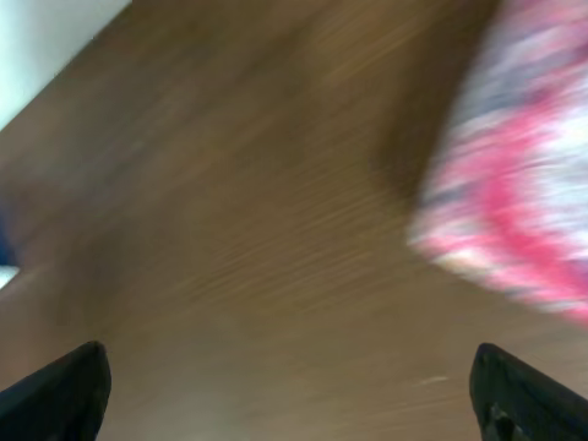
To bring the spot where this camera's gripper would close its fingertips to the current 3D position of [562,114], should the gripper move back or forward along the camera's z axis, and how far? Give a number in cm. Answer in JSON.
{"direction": "forward", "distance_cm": 5.8}

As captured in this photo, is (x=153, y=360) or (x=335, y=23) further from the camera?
(x=153, y=360)

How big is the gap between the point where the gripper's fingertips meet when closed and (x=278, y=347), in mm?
196

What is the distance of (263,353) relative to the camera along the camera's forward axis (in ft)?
0.945

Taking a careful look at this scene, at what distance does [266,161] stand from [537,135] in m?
0.165

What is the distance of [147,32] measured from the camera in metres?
0.305

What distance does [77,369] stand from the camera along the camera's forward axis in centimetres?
8.1

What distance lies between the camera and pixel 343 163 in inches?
10.02

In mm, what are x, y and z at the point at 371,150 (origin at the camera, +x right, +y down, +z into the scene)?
(48, -44, 247)

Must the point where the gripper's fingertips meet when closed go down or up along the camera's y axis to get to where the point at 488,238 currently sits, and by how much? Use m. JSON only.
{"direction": "up", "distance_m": 0.027}

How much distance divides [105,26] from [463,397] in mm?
379

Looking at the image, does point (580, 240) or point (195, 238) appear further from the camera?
point (195, 238)

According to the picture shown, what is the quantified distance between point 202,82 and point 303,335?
0.195 m

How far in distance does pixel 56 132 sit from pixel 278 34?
0.740ft

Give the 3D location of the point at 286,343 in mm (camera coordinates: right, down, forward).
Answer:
(-6, 87, 280)

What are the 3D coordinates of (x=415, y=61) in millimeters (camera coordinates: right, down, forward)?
(71, -93, 233)

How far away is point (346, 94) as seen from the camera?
250 mm

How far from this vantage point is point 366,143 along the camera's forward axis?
24.8 cm

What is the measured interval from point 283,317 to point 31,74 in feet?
1.002

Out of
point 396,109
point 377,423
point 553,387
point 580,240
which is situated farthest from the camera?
point 377,423

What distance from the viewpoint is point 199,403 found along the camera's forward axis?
315 mm

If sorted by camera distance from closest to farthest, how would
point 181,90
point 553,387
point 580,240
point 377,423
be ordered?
point 553,387 → point 580,240 → point 377,423 → point 181,90

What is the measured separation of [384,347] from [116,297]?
0.227 meters

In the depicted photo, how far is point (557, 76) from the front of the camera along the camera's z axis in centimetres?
15.4

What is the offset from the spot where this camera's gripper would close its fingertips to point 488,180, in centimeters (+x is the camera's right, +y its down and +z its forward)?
(8.4, -5.1, 7.3)

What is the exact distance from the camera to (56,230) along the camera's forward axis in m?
0.361
